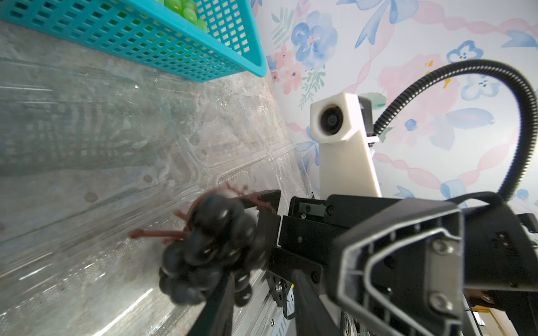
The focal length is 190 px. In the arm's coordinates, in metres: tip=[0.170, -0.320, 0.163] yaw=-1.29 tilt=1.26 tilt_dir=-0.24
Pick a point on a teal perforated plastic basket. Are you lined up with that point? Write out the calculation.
Teal perforated plastic basket: pixel (133, 29)
Going straight down, the gripper lands at: (123, 281)
Offset right in the picture ~ -0.081 m (as if seen from straight overhead; perspective puts the point's pixel right of the landing spot)
Offset up in the picture ~ 0.174 m
Picture right, in the arm's axes = (cos(yaw), sin(yaw)) = (cos(-1.29), sin(-1.29)) = (0.277, -0.961)
Picture up, in the arm's axes = (-sin(yaw), cos(yaw)) = (0.961, 0.277)
Move = offset right * picture right + offset up * picture up = -0.081 * (0.277, -0.961) + 0.174 * (0.961, 0.277) = (0.145, 0.126) m
Goal = tip + move = (0.170, -0.320) + (0.145, 0.126) = (0.315, -0.194) m
Distance to move = sqrt(0.145**2 + 0.126**2) = 0.192 m
Lined up (within 0.02 m)? 0.192 >= 0.02, so no
